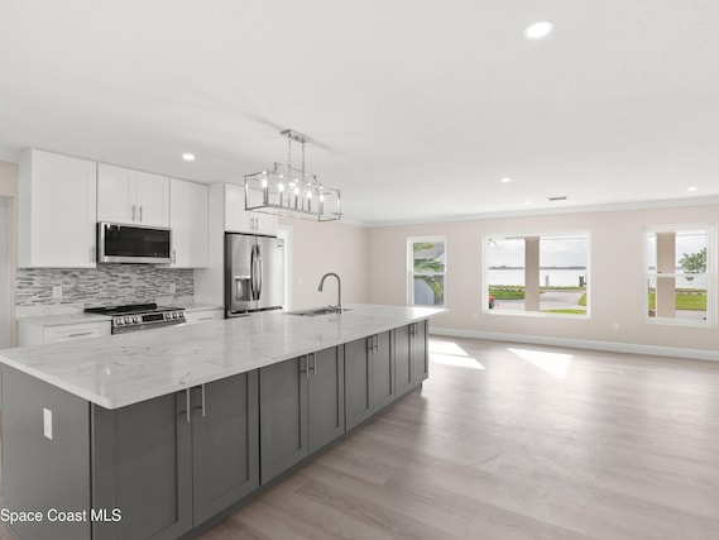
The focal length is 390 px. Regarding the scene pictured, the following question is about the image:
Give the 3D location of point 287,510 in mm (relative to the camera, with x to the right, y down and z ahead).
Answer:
(-394, 1311, 2125)

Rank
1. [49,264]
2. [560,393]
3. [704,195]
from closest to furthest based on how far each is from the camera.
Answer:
[49,264] < [560,393] < [704,195]

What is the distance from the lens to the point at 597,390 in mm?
4257

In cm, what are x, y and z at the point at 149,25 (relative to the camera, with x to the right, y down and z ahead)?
(-93, -107, 171)

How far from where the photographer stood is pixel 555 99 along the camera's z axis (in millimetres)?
2454

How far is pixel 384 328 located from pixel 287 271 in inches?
155

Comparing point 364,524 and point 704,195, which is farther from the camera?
point 704,195

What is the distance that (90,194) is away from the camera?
12.2 feet

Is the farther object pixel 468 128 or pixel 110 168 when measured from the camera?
pixel 110 168

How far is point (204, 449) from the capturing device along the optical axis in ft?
6.06

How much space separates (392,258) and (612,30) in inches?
265

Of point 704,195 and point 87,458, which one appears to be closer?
point 87,458

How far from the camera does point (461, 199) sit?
5848 millimetres

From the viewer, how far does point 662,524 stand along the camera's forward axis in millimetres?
2033

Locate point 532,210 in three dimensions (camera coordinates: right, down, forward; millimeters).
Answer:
(3025, -1037, 6870)

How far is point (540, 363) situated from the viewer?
5432 mm

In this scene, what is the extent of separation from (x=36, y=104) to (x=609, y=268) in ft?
23.9

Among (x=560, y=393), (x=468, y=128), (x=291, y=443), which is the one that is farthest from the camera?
(x=560, y=393)

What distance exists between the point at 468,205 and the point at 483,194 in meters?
0.96

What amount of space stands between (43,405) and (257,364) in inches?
37.2

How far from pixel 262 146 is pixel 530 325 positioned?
5.68 m

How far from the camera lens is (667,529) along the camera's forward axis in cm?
199

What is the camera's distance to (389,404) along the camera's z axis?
3498mm
